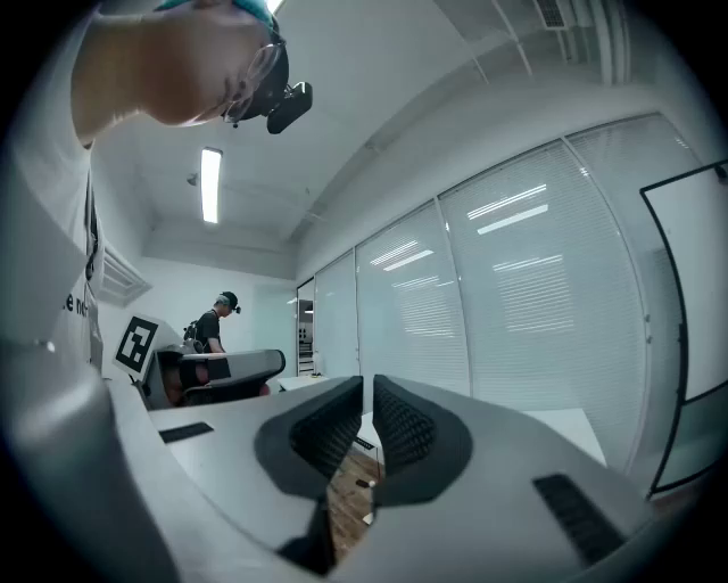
Prompt: Which is closer: point (341, 224), point (308, 220)?
Response: point (341, 224)

Prompt: Estimate how far from the lens point (299, 300) is.
Response: 3.35 m

Prompt: I'd like to know the distance between point (297, 232) and point (389, 159).
Response: 2.43 m

Prompt: What's the camera's distance to point (297, 232)?
Response: 3.41 m

